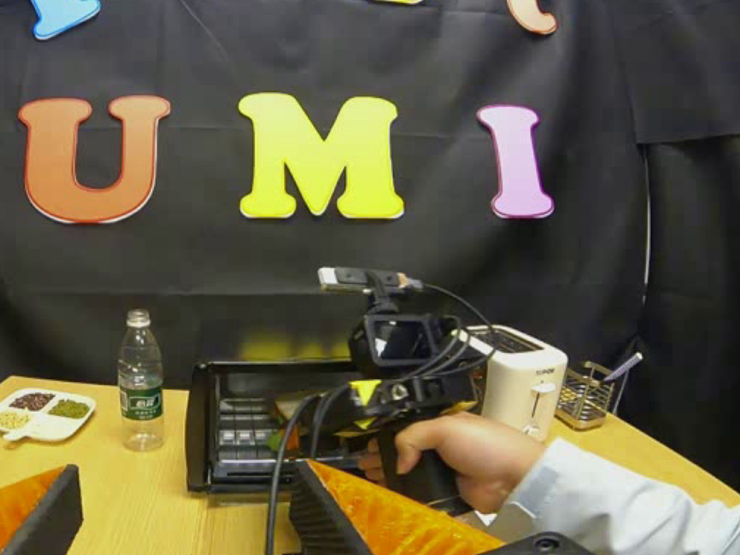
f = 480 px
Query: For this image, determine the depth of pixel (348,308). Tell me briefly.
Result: Maybe 0.918 m.
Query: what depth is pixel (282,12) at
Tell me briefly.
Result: About 0.841 m from the camera.
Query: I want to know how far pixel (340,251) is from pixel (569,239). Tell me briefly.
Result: Around 0.545 m.
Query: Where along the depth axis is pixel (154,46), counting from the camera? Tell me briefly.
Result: 0.763 m from the camera.
